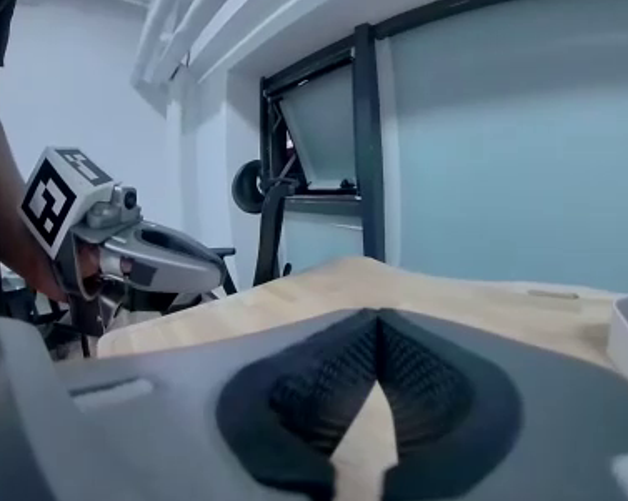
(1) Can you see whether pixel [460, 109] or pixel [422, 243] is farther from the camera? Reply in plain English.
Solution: The more distant is pixel [422, 243].
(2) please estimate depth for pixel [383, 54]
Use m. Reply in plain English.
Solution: It's roughly 0.961m from the lens.
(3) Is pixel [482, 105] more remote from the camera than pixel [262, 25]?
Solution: no
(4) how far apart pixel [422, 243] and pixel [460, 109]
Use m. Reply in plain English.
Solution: I get 0.649m.
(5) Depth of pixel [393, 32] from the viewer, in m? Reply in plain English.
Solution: Somewhere near 0.883m.
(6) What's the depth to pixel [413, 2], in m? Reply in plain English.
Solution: Looks like 0.704m.
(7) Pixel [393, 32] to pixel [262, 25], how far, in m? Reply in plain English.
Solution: It comes to 0.786m.
